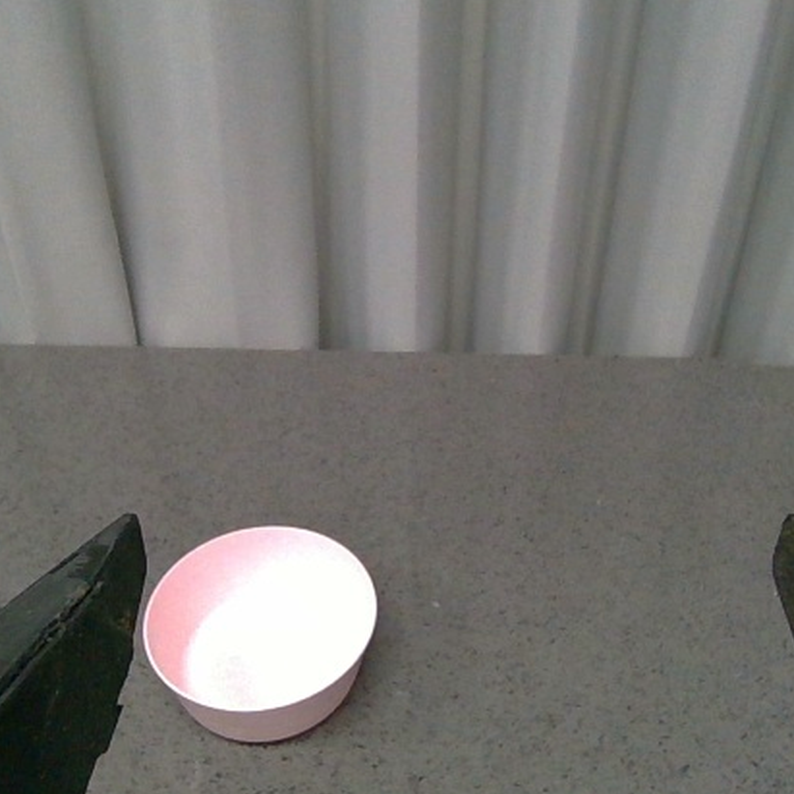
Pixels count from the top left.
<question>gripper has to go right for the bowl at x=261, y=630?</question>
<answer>no</answer>
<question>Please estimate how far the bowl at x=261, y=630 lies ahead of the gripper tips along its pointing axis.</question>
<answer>About 9.2 in along the axis.</answer>
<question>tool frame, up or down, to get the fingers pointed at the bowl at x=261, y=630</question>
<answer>It's down in the gripper's frame.</answer>
